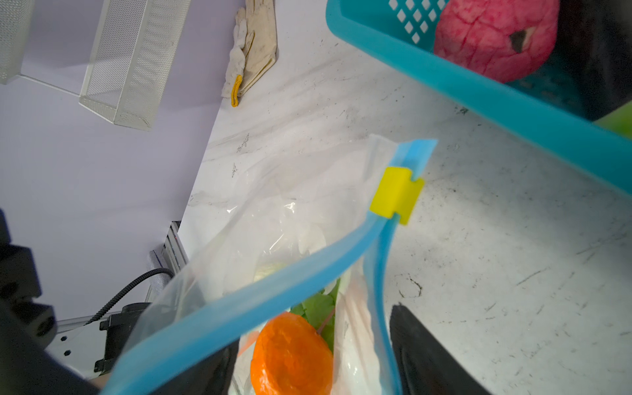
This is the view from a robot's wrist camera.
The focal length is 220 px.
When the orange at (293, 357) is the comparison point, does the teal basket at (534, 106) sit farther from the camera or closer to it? closer
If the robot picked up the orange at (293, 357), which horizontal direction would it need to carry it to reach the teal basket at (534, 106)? right
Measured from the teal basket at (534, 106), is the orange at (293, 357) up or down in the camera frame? down
